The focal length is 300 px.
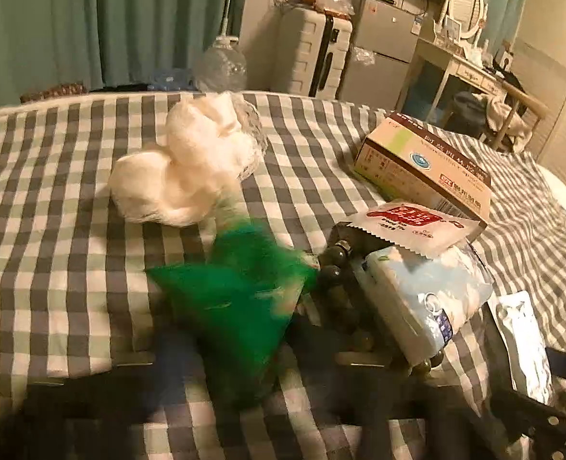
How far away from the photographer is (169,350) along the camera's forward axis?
79 millimetres

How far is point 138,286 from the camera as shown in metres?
0.108

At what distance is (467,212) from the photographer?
155mm

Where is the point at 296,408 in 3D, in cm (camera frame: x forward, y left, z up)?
(9.4, -0.7, -6.5)

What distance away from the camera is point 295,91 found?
4.445ft

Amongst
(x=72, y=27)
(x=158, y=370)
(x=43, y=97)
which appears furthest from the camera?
(x=72, y=27)

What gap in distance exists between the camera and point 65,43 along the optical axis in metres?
0.978

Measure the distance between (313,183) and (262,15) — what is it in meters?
1.667

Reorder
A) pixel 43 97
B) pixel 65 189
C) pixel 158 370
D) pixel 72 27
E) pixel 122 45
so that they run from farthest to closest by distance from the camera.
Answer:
pixel 122 45, pixel 72 27, pixel 43 97, pixel 65 189, pixel 158 370

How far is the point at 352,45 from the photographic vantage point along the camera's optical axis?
48.67 inches

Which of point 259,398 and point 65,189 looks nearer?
point 259,398

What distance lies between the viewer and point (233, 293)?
0.301ft

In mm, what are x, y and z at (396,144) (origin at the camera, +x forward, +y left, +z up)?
(175, -75, 54)

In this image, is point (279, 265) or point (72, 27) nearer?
point (279, 265)

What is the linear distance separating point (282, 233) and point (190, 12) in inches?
67.48

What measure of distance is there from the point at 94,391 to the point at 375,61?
5.349 feet

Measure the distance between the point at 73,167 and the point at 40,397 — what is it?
13.0cm

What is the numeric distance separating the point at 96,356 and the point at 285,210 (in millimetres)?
113

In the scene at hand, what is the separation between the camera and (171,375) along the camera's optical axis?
7.1cm

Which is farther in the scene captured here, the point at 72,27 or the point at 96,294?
the point at 72,27

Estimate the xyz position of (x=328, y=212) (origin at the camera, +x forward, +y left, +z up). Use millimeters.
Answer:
(163, -25, 9)

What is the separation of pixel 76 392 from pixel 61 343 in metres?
0.041

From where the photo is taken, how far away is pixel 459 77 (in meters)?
1.360
